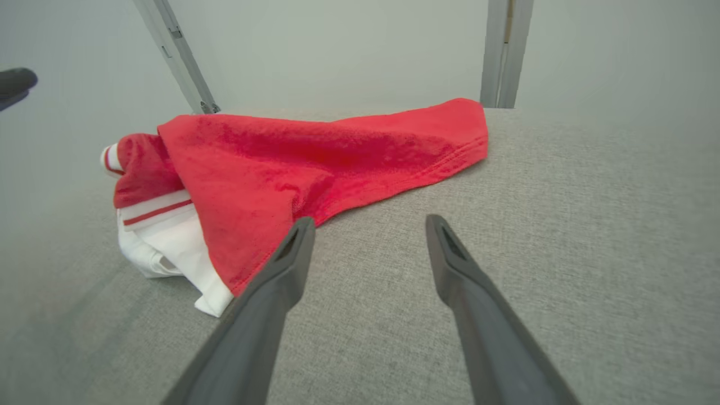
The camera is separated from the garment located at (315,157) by 0.237 meters.
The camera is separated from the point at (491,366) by 0.060 meters.
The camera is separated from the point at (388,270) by 0.181 meters.
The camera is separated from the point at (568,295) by 0.149 meters.
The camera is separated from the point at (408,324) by 0.154 meters.
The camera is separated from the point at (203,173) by 0.199 meters.
